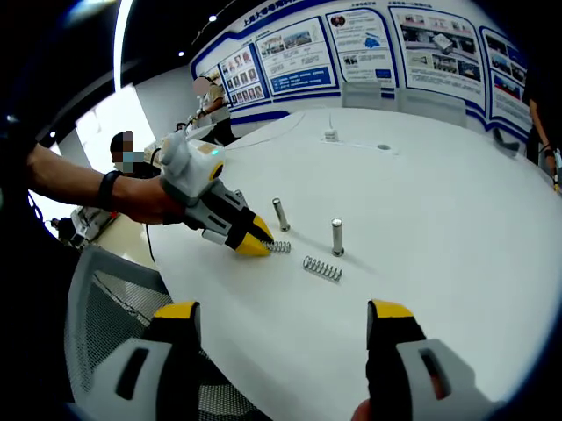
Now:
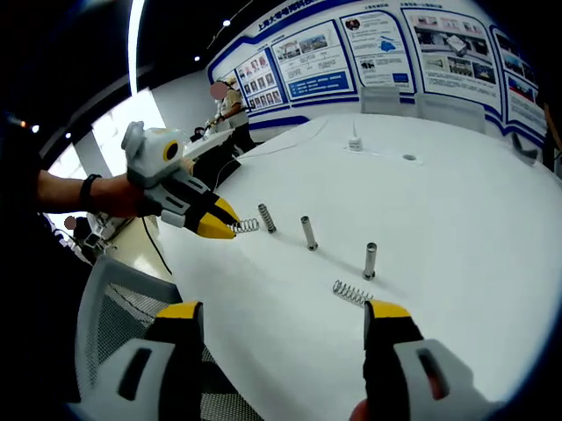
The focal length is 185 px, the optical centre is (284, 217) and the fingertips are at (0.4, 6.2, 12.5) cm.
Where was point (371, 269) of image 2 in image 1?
[339, 246]
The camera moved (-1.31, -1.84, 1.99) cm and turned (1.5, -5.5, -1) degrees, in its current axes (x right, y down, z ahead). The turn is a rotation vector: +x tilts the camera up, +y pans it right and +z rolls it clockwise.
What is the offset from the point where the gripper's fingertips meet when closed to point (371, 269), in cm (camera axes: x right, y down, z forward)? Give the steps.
Same point in image 1: (339, 246)
Lens distortion: too large to triangulate
Depth ~ 19.8 cm
Right of the camera ~ 10.3 cm
Down from the camera ~ 6.3 cm
Offset = (right, down, depth) - fingertips = (10.3, 6.3, 19.8) - (0.4, 6.2, 12.5) = (9.9, 0.1, 7.3) cm
Between the fingers? no
